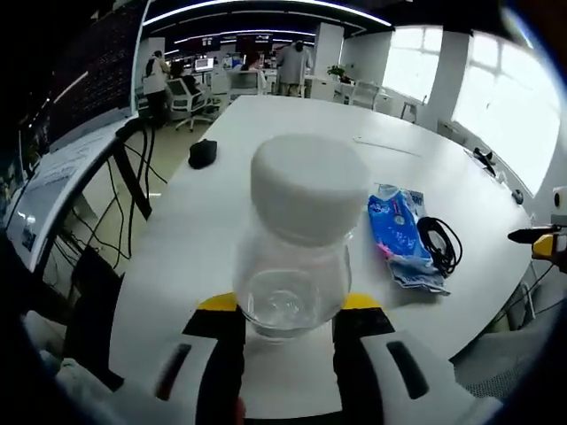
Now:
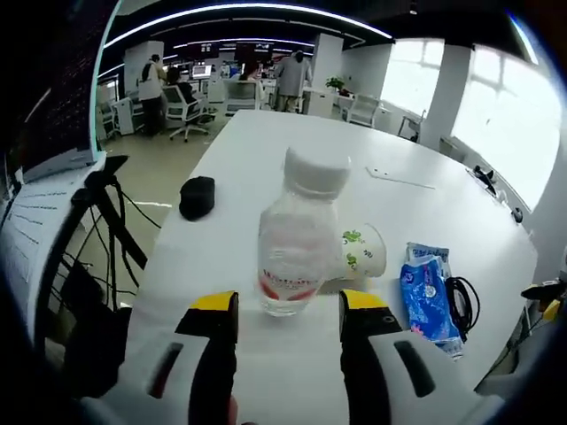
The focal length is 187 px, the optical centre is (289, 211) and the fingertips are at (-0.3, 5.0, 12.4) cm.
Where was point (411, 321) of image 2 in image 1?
[378, 241]
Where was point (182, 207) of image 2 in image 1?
[191, 159]
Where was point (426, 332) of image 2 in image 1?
[394, 251]
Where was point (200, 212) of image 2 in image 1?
[205, 162]
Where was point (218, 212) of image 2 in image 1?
[219, 163]
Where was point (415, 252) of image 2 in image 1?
[387, 192]
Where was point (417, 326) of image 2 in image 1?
[385, 245]
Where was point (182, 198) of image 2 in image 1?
[190, 154]
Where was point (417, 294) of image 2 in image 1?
[386, 222]
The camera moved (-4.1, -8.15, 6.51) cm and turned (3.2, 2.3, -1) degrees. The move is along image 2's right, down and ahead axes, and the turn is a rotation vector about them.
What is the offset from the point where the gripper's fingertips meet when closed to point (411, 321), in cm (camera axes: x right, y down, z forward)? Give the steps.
Match in image 1: (378, 241)
Lens distortion: too large to triangulate
Depth by eye ≈ 16.1 cm
Right of the camera ≈ 14.9 cm
Down from the camera ≈ 13.5 cm
Offset = (right, down, depth) − fingertips = (14.9, 13.5, 16.1) − (-0.3, 5.0, 12.4) = (15.2, 8.5, 3.7) cm
Would the fingertips close on that exact spot? no
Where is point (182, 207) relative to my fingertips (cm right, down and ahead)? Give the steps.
Match in image 1: (191, 159)
Lens distortion: too large to triangulate
Depth by eye ≈ 26.3 cm
Right of the camera ≈ -16.9 cm
Down from the camera ≈ -0.5 cm
Offset = (right, down, depth) − fingertips = (-16.9, -0.5, 26.3) − (-0.3, 5.0, 12.4) = (-16.6, -5.5, 13.9) cm
Would the fingertips close on that exact spot? no
